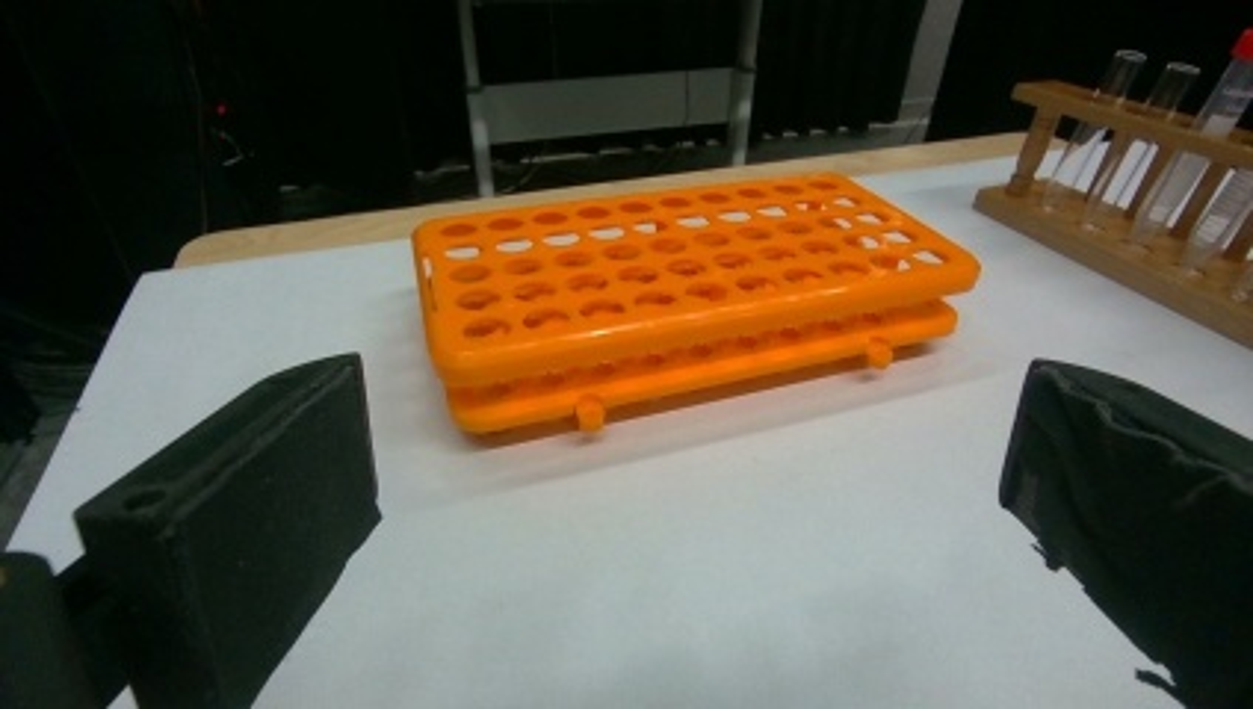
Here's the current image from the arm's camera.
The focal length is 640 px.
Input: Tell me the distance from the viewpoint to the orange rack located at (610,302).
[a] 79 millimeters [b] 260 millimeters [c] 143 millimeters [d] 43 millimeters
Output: [b] 260 millimeters
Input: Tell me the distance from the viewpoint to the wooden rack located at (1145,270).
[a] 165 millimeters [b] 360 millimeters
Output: [b] 360 millimeters
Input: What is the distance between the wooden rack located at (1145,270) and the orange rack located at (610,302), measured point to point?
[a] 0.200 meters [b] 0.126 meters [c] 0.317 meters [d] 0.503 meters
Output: [c] 0.317 meters
